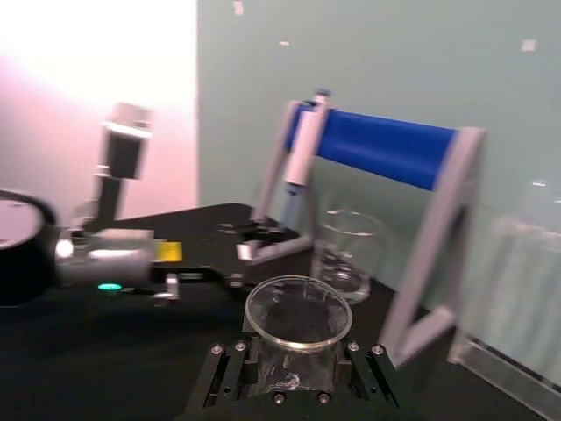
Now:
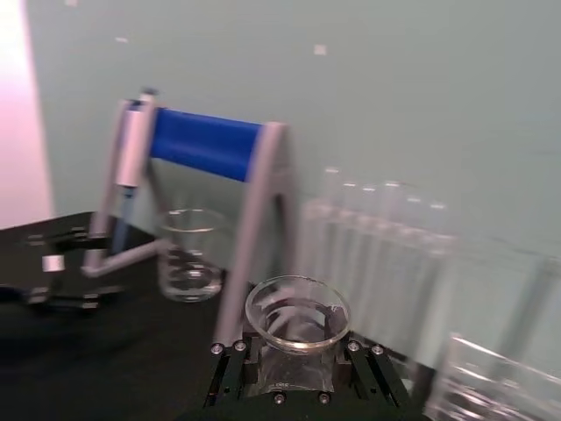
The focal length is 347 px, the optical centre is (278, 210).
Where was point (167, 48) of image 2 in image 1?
[333, 51]
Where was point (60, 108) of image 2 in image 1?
[216, 108]
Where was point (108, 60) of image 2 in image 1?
[269, 64]
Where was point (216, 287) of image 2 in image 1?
[365, 294]
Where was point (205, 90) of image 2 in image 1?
[371, 92]
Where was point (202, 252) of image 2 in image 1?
[352, 255]
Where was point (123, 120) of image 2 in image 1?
[296, 120]
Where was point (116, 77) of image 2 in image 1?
[274, 80]
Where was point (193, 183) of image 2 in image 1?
[344, 185]
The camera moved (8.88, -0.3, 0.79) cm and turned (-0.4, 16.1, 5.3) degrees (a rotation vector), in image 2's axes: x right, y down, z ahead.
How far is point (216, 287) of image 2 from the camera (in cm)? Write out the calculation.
Same point in image 1: (365, 294)
Lens distortion: small
Corrected for the turn = (365, 294) rotated by (0.4, -16.1, -5.3) degrees = (273, 285)
Shift in x = 273 − 216 = 57 px
Pixels from centre = 273 − 278 = -5 px
Depth = (focal length × move right − pixels from centre × move ahead) / shift = (347 × 8.88 − (-5) × 0.79) / 57 = (3081.36 − (-3.95)) / 57 = 3085.31 / 57 = 54.1 cm
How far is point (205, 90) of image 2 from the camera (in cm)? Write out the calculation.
Same point in image 1: (371, 92)
Lens distortion: small
Corrected for the turn = (371, 92) rotated by (0.4, -16.1, -5.3) degrees = (261, 89)
Shift in x = 261 − 205 = 56 px
Pixels from centre = 261 − 278 = -17 px
Depth = (focal length × move right − pixels from centre × move ahead) / shift = (347 × 8.88 − (-17) × 0.79) / 56 = (3081.36 − (-13.43)) / 56 = 3094.79 / 56 = 55.3 cm
